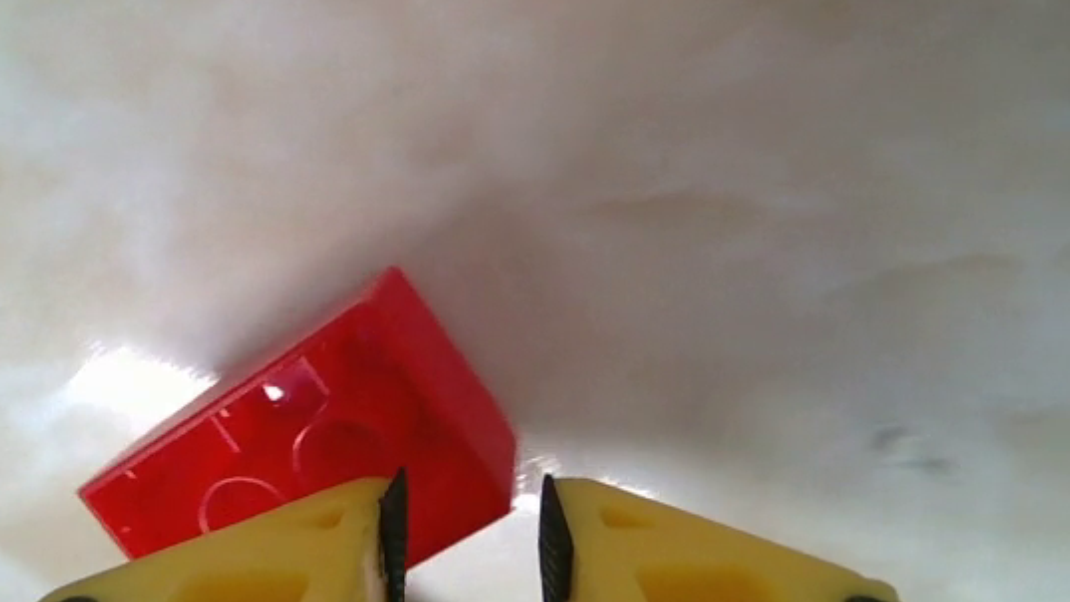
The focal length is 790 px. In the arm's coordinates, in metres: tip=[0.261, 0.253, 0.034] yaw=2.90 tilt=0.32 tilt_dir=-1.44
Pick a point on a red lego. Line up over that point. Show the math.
Red lego: at (309, 429)
Going straight down, the gripper lands at: (482, 476)
Offset right in the picture ≈ -0.023 m
Offset up in the picture ≈ 0.006 m
Picture right, in the arm's axes = (cos(yaw), sin(yaw)) = (cos(2.90), sin(2.90)) = (-0.971, 0.239)
Picture up, in the arm's axes = (-sin(yaw), cos(yaw)) = (-0.239, -0.971)
Move = offset right · picture right + offset up · picture up = -0.023 · (-0.971, 0.239) + 0.006 · (-0.239, -0.971) = (0.021, -0.011) m
Target = tip + move = (0.261, 0.253) + (0.021, -0.011) = (0.282, 0.242) m
Length of the move = √(0.021² + (-0.011)²) = 0.024 m
Lined up before the move (within 0.02 m)? 0.024 ≥ 0.02, so no
